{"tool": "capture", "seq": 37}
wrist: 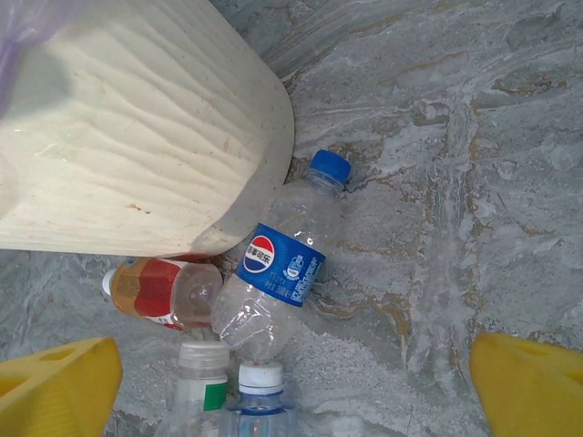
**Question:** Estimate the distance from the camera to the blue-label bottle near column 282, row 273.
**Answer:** Approx. 0.240 meters.

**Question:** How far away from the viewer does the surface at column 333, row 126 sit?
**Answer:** Approx. 0.306 meters.

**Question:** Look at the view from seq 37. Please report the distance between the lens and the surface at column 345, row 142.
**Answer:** Approx. 0.296 meters.

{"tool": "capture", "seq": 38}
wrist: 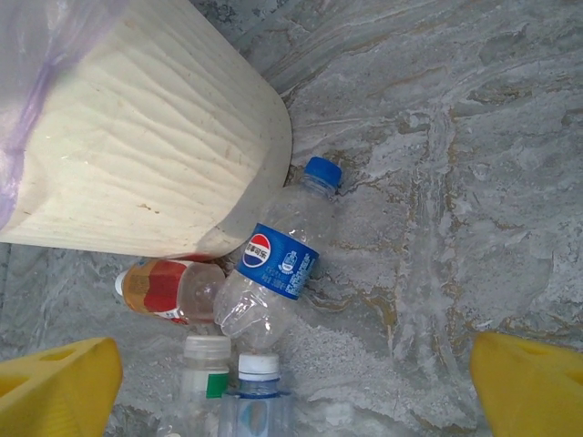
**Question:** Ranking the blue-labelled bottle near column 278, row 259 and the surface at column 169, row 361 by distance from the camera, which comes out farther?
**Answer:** The surface at column 169, row 361.

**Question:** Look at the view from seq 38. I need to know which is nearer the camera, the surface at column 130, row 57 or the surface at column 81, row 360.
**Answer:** The surface at column 81, row 360.

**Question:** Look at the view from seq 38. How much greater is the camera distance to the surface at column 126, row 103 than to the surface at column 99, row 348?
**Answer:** Approx. 0.108 meters.

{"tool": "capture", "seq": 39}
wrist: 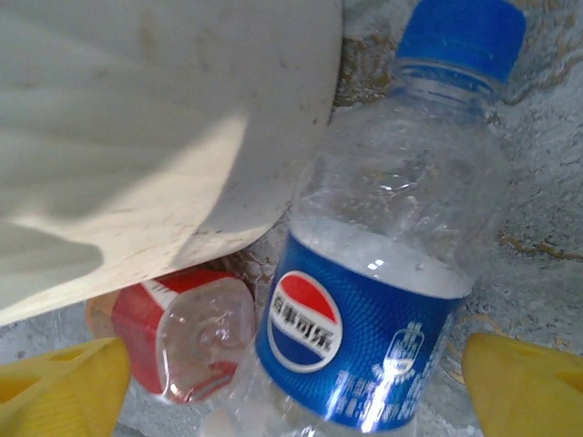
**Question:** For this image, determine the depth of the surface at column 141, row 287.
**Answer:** Approx. 0.174 meters.

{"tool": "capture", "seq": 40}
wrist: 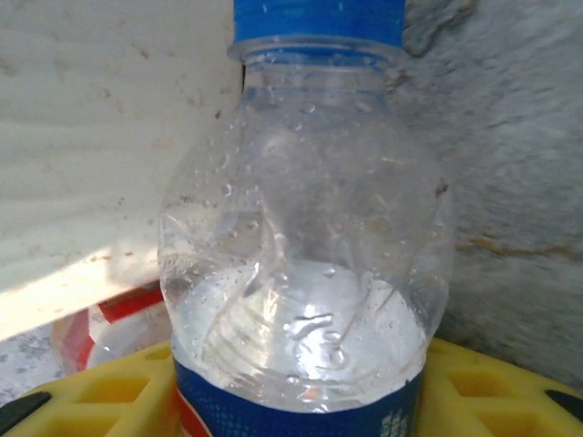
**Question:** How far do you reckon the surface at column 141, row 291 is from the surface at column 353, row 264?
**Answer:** Approx. 0.133 meters.

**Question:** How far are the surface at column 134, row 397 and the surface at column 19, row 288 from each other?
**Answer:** Approx. 0.059 meters.

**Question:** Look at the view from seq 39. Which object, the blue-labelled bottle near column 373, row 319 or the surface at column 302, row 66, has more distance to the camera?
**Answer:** The surface at column 302, row 66.

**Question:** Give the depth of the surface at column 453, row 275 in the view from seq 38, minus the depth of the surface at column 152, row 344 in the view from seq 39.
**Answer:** 0.089 meters.

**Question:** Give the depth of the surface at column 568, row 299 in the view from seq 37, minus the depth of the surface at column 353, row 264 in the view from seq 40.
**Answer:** 0.132 meters.

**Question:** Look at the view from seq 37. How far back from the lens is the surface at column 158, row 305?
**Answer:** Approx. 0.291 meters.

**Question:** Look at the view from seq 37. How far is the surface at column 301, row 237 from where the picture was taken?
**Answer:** Approx. 0.246 meters.

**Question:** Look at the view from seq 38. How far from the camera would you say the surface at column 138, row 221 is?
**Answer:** Approx. 0.246 meters.

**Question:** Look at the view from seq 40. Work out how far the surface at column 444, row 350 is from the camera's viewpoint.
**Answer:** Approx. 0.079 meters.

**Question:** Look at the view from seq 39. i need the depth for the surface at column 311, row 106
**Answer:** Approx. 0.134 meters.

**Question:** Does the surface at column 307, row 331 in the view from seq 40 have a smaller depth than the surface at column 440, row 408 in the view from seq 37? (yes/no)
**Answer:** Yes.

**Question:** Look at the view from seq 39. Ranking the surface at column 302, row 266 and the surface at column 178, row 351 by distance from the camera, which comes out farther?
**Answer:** The surface at column 178, row 351.

